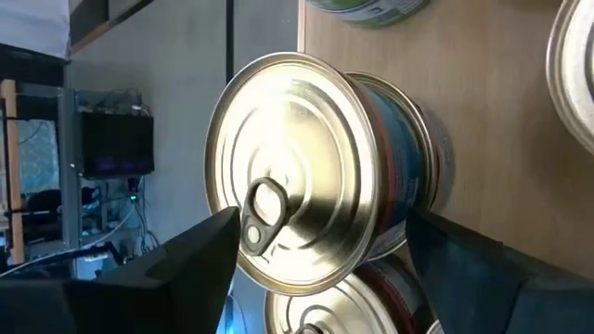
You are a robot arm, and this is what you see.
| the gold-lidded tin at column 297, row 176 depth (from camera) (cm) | 10 |
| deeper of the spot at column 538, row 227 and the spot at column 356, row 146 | spot at column 538, row 227 |
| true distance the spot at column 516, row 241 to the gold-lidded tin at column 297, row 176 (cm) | 10 |
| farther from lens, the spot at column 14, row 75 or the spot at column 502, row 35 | spot at column 14, row 75 |
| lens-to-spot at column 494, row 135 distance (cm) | 13 |
